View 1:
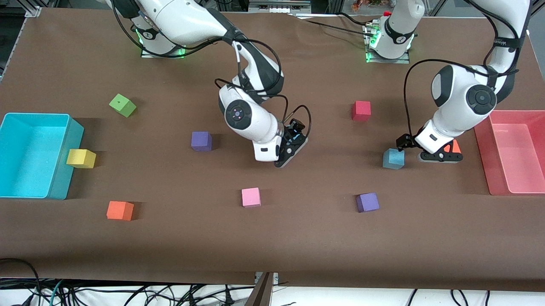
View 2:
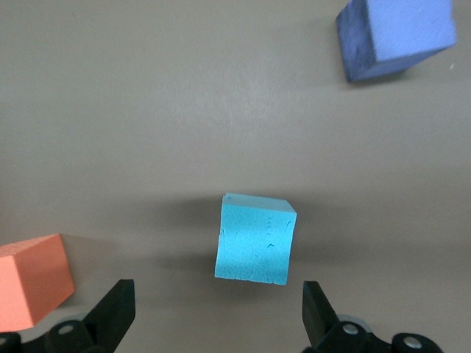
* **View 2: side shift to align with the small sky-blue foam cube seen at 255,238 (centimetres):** 2.4 to the right
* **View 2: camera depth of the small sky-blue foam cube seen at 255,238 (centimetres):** 22.2
